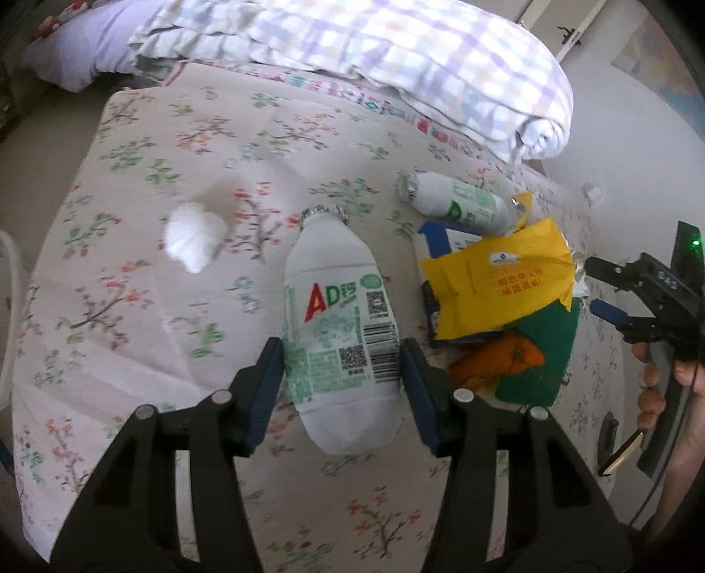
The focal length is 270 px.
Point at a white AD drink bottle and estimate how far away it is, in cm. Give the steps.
Pixel: (339, 326)
Opposite edges: (283, 334), (397, 328)
Apparent size = √((397 - 283)² + (334 - 328)²) = 114 px
Physical size ≈ 5.0 cm
Depth = focal length · physical size / apparent size = 270 · 5.0 / 114 = 11.8 cm
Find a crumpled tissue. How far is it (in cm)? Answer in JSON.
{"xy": [194, 236], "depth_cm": 14.0}
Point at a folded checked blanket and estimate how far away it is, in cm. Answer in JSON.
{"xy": [396, 57], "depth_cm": 21.4}
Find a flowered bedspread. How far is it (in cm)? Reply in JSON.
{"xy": [132, 309], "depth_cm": 12.6}
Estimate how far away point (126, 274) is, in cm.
13.1
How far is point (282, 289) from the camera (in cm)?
16.1
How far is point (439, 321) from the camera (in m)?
0.159
